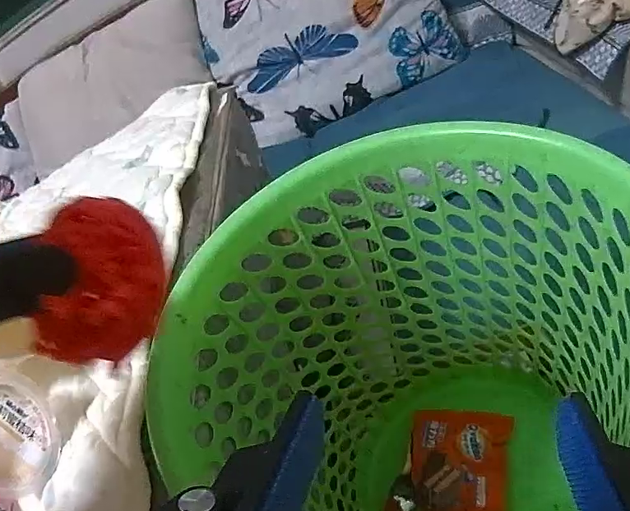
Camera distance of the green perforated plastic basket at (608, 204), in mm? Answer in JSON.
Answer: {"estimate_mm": 233}
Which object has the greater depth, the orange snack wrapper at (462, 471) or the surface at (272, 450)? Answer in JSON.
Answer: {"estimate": "orange snack wrapper at (462, 471)"}
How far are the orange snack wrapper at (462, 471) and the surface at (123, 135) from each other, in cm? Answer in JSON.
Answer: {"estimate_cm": 54.8}
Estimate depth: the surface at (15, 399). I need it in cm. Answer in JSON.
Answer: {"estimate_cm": 23.3}
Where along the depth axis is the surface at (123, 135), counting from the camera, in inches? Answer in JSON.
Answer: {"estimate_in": 24.1}
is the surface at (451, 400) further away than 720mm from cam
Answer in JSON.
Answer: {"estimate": false}
